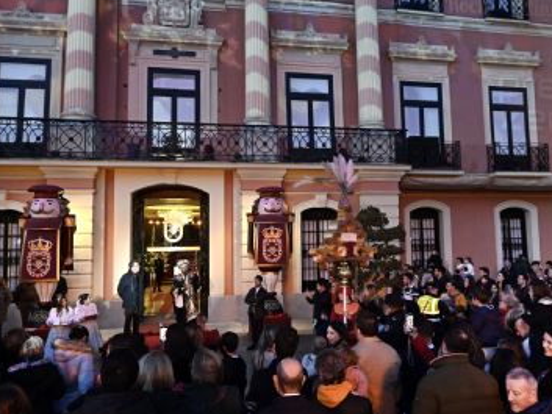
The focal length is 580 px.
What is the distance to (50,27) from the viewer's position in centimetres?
1614

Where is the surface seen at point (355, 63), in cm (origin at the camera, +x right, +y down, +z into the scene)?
(254, -458, 1819)

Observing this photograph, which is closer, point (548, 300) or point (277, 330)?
point (277, 330)

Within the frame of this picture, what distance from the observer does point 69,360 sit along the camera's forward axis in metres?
5.79

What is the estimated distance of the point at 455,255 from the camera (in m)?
18.8

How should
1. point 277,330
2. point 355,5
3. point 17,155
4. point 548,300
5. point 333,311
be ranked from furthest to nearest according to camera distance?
1. point 355,5
2. point 17,155
3. point 333,311
4. point 548,300
5. point 277,330

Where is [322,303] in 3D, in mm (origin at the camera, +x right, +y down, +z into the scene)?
(921, 1880, 11516)

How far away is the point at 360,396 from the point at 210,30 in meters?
14.6

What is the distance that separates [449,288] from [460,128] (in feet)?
34.4

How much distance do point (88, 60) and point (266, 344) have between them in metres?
12.2

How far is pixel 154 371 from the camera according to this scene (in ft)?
13.3

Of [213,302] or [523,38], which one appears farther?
[523,38]

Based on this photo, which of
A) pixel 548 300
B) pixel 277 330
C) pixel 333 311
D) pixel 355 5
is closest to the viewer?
pixel 277 330

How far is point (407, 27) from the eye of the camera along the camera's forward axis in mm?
18737

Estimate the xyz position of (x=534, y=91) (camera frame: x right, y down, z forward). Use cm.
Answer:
(888, -398, 1964)

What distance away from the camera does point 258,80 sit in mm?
16589

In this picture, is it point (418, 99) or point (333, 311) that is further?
point (418, 99)

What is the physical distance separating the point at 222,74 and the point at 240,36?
1.31 metres

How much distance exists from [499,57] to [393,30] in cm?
385

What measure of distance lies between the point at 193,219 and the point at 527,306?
10.3 metres

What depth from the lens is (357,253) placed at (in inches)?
422

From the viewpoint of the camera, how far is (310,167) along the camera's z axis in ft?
53.9

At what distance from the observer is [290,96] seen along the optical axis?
1784 centimetres
